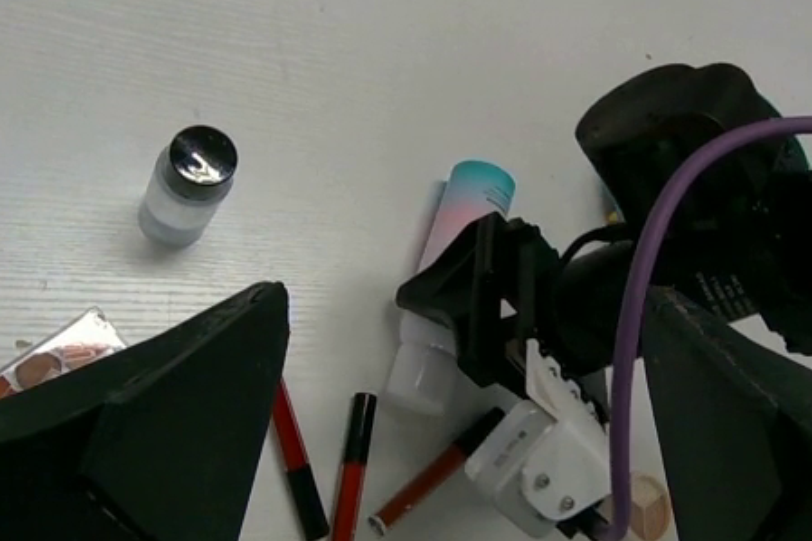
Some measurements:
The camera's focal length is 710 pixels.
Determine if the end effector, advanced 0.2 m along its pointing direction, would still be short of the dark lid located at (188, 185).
no
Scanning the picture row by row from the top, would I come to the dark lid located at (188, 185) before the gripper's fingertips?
yes
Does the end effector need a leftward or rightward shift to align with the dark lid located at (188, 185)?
left
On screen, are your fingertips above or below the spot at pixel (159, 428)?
above
